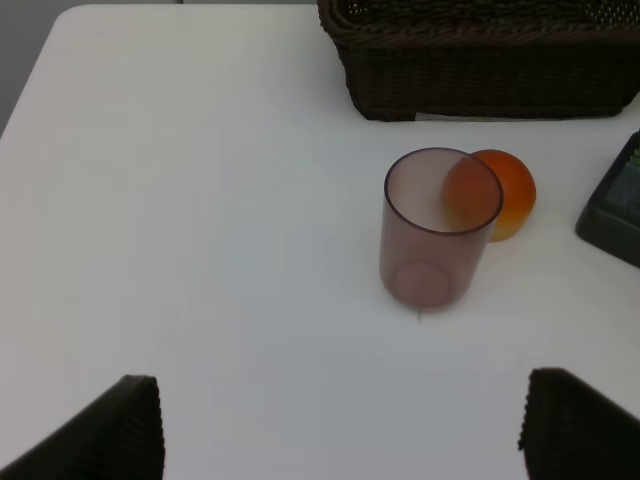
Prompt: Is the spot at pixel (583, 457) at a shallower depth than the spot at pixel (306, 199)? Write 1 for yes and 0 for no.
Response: 1

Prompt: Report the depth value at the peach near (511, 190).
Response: 43.9 centimetres

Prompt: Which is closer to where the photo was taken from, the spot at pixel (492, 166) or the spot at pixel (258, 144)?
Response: the spot at pixel (492, 166)

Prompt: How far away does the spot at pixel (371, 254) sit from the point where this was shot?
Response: 45.6 centimetres

